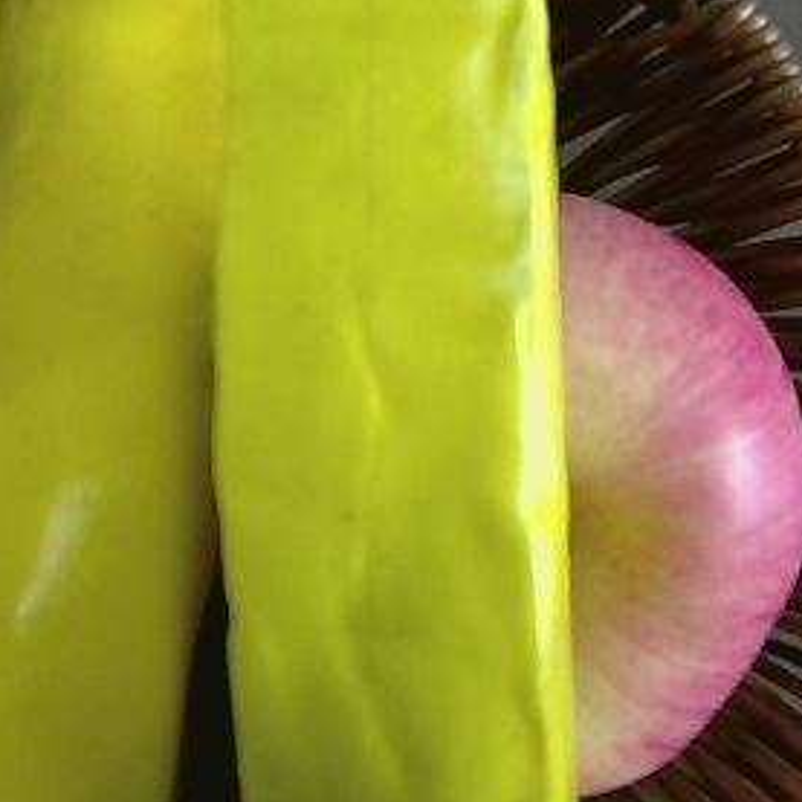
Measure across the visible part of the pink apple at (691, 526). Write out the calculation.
Actual size ≈ 6.3 cm
Endpoints: (683, 241), (698, 730)
Size in pixels = sqrt((698 - 683)^2 + (730 - 241)^2) = 489 px
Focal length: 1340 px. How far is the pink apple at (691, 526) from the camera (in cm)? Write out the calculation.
Depth = focal length * actual size / size in pixels = 1340 * 6.3 / 489 = 17.3 cm
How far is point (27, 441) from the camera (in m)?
0.147
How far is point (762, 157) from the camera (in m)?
0.208
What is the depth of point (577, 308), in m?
0.159
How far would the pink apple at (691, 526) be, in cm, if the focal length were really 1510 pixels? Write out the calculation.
Depth = focal length * actual size / size in pixels = 1510 * 6.3 / 489 = 19.5 cm
